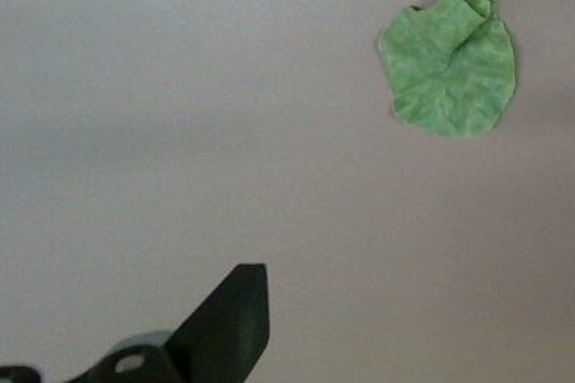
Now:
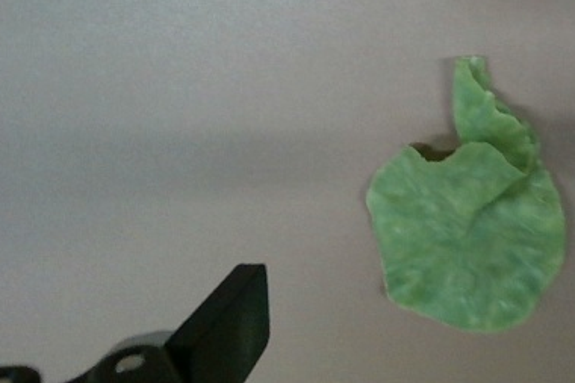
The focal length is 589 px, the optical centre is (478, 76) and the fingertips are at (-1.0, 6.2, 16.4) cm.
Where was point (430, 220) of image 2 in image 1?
[422, 58]
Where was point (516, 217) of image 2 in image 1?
[481, 53]
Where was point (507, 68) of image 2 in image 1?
out of view
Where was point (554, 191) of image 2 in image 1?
[506, 35]
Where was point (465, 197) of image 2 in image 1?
[445, 38]
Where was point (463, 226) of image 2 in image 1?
[445, 60]
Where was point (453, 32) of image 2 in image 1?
out of view
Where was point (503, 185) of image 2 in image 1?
[470, 28]
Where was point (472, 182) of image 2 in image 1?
[449, 26]
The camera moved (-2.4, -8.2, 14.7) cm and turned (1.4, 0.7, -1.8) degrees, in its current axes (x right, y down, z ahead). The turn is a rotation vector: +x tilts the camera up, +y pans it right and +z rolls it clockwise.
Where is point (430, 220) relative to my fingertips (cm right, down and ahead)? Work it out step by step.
In image 1: (422, 58)
Lens distortion: small
Without the rotation = (422, 58) rotated by (-1.4, -0.7, 1.8) degrees = (415, 71)
Parallax in y = 71 - 220 = -149 px
Pixels from centre = 71 - 76 = -5 px
Depth = (focal length × move down - pixels from centre × move ahead) / parallax = (589 × (-8.2) - (-5) × 14.7) / (-149) = (-4829.8 - (-73.5)) / (-149) = -4756.3 / (-149) = 31.9 cm
Right of the camera = (x - centre x) × depth / focal length = (430 - 478) × 31.9 / 589 = -2.6 cm
Down from the camera = (y - centre y) × depth / focal length = (220 - 76) × 31.9 / 589 = 7.8 cm
Offset = (right, down, depth) - fingertips = (-2.6, 7.8, 31.9) - (-1.0, 6.2, 16.4) = (-1.6, 1.6, 15.5) cm
Would closing now pinch that exact spot? no
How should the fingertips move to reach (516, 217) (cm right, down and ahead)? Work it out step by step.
In image 1: (481, 53)
Lens distortion: small
Without the rotation = (481, 53) rotated by (-1.4, -0.7, 1.8) degrees = (474, 67)
Parallax in y = 67 - 217 = -150 px
Pixels from centre = 67 - 76 = -9 px
Depth = (focal length × move down - pixels from centre × move ahead) / parallax = (589 × (-8.2) - (-9) × 14.7) / (-150) = (-4829.8 - (-132.3)) / (-150) = -4697.5 / (-150) = 31.3 cm
Right of the camera = (x - centre x) × depth / focal length = (516 - 478) × 31.3 / 589 = 2.0 cm
Down from the camera = (y - centre y) × depth / focal length = (217 - 76) × 31.3 / 589 = 7.5 cm
Offset = (right, down, depth) - fingertips = (2.0, 7.5, 31.3) - (-1.0, 6.2, 16.4) = (3.0, 1.3, 14.9) cm
Would closing now pinch that exact spot? no
